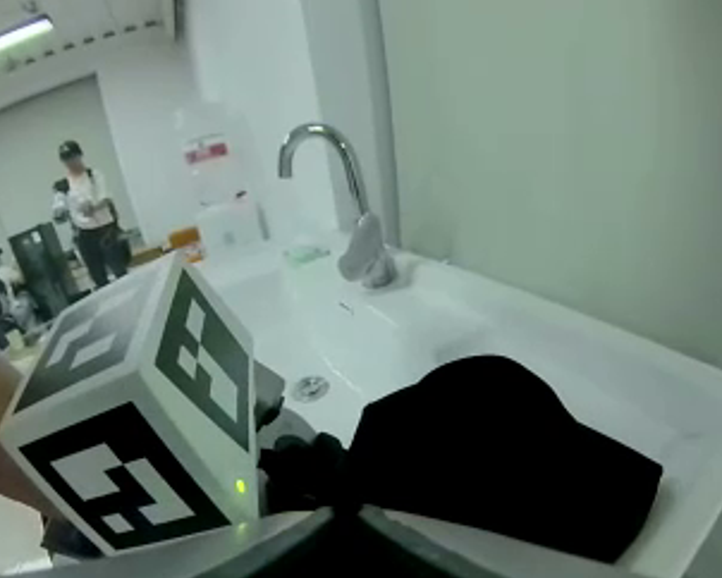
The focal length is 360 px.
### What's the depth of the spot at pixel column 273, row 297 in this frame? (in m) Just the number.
0.802

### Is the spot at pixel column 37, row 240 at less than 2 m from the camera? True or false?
false

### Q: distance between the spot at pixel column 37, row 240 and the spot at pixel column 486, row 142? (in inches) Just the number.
168.3

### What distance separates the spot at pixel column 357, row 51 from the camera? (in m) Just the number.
0.693

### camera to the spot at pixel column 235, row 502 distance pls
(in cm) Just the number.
8.6

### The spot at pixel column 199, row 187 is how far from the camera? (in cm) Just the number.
159.6

